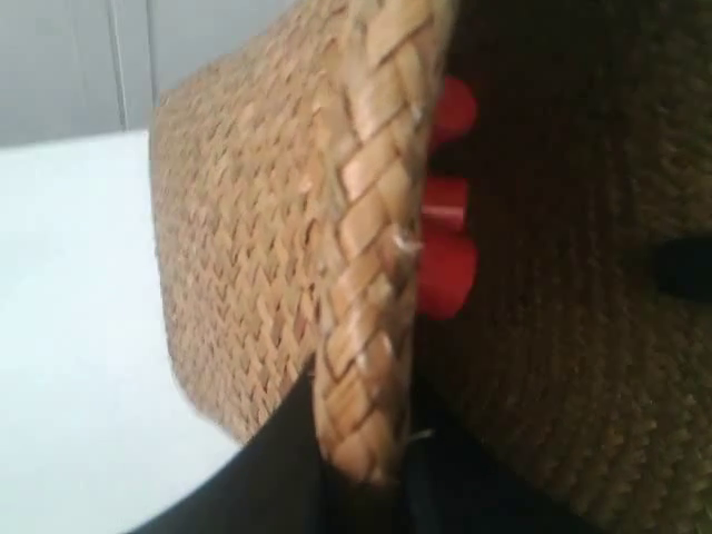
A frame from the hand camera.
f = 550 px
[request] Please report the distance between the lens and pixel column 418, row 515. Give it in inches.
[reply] 2.6
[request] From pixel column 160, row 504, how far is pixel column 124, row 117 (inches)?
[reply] 34.5
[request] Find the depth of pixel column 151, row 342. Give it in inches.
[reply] 19.6
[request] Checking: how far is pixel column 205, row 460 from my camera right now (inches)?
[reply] 17.2
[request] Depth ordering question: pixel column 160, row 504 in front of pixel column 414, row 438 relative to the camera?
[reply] No.
